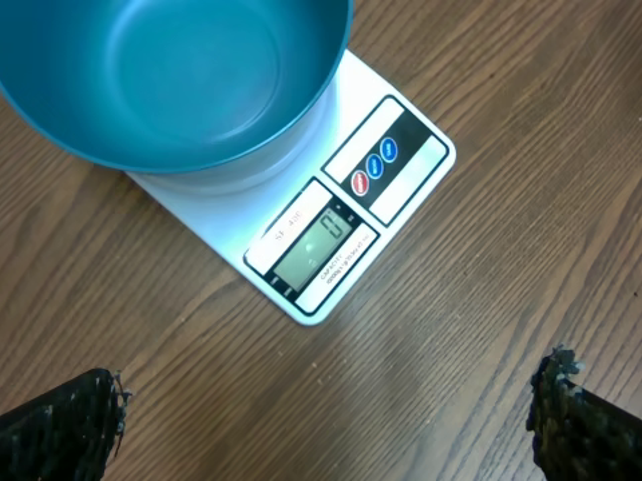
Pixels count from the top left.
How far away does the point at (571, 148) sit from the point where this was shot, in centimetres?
29.9 centimetres.
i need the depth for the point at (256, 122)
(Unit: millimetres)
256 millimetres.
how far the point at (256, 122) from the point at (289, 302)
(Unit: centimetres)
10.9 centimetres.
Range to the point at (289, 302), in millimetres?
263 millimetres.
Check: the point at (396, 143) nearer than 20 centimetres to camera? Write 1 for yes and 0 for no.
0
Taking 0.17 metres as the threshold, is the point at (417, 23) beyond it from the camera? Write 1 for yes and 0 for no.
1
